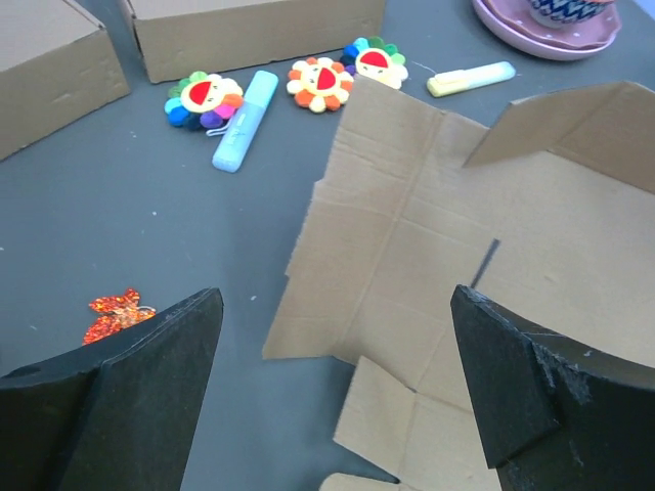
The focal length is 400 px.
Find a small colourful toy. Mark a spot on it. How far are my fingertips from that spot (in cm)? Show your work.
Where the fingertips would meet: at (335, 297), depth: about 14.9 cm
Small colourful toy: at (203, 101), depth: about 35.5 cm
Ahead = object depth - fingertip depth = 35.5 - 14.9 = 20.6 cm
Right of the fingertips: about -11.7 cm
Down from the fingertips: about -14.8 cm
Total distance = sqrt(ahead^2 + right^2 + down^2) = sqrt(20.6^2 + (-11.7)^2 + (-14.8)^2) = 27.9 cm
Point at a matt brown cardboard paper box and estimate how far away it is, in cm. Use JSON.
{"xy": [422, 186], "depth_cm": 23.7}
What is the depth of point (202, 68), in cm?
38.8
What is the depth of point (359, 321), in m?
0.269
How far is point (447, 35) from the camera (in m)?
0.500
